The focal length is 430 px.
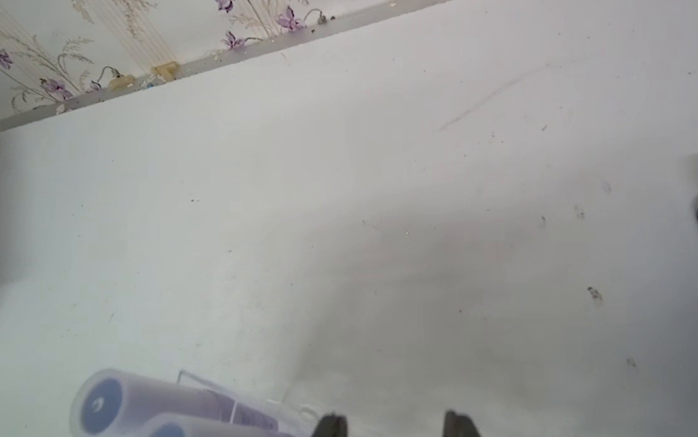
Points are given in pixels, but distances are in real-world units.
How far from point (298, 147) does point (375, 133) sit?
53 mm

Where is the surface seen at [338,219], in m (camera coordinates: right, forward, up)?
(-0.005, 0.250, 0.000)

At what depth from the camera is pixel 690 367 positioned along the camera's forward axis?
0.163 meters

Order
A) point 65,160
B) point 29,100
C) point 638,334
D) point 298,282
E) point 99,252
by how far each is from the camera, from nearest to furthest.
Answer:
point 638,334 → point 298,282 → point 99,252 → point 65,160 → point 29,100

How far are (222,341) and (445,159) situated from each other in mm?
155

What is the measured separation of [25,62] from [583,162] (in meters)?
0.468

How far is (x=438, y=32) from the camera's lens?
288 millimetres

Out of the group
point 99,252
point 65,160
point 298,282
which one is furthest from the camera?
point 65,160

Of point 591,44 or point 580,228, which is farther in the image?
point 591,44

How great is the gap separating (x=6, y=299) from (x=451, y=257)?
298 millimetres

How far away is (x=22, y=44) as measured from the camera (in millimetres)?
392

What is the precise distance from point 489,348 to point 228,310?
0.465ft

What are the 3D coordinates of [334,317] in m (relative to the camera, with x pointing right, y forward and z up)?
(-0.006, 0.225, -0.047)

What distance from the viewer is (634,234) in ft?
0.625

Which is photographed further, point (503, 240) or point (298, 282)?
point (298, 282)

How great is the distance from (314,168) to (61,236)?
191mm

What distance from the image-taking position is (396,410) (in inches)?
7.69

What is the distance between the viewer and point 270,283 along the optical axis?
24.7 centimetres

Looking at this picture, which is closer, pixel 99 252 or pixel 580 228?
pixel 580 228

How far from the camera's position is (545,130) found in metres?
0.229

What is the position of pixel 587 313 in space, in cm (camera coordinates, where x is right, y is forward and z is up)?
(10.7, 18.4, -3.9)

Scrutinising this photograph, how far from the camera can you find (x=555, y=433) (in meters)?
0.170

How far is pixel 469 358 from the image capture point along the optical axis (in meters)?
0.193
